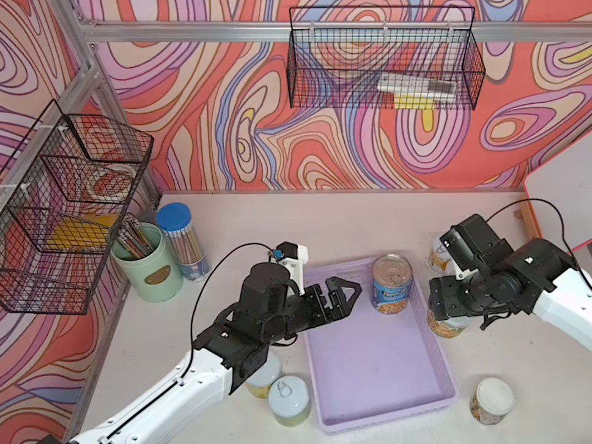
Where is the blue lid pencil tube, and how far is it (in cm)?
(175, 220), 90.6 cm
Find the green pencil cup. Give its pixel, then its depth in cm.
(142, 253), 93.8 cm
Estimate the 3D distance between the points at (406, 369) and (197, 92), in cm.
76.7
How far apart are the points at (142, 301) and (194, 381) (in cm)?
56.7
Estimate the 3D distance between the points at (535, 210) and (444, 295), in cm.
55.8
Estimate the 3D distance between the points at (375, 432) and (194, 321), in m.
0.42
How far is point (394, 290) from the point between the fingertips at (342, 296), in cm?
15.1
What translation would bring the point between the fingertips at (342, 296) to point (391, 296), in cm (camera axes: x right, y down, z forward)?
10.0, 1.6, 12.0
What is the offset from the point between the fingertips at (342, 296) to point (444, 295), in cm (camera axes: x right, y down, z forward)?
15.9, -1.8, -10.8
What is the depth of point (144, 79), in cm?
99.7
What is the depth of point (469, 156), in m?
1.18
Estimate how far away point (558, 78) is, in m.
1.02
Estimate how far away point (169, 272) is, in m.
0.97
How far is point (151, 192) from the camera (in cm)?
122.9
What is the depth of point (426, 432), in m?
0.84
